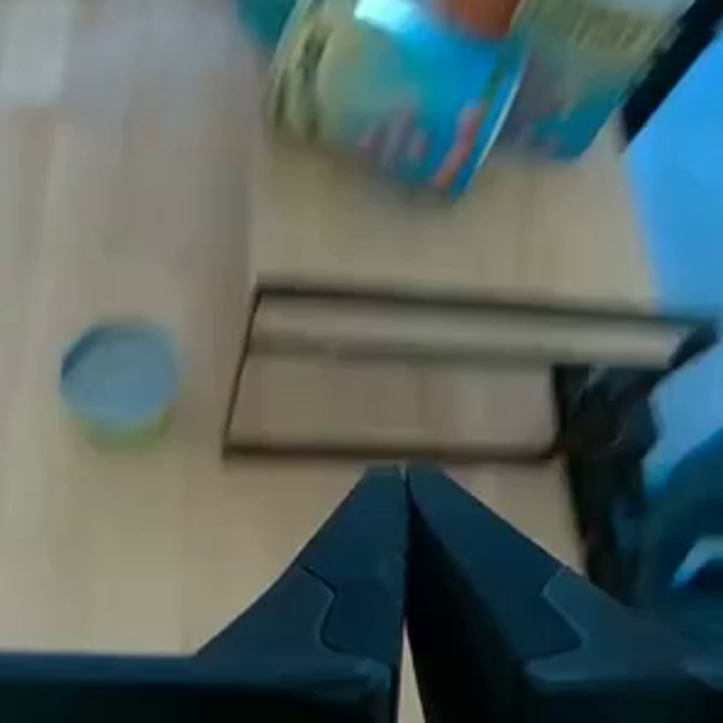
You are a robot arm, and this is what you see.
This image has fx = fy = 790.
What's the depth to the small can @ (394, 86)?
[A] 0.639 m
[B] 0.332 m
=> [B] 0.332 m
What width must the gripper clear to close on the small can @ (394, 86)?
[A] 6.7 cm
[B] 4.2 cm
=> [A] 6.7 cm
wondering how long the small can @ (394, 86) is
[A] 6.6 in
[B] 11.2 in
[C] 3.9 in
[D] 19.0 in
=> [C] 3.9 in
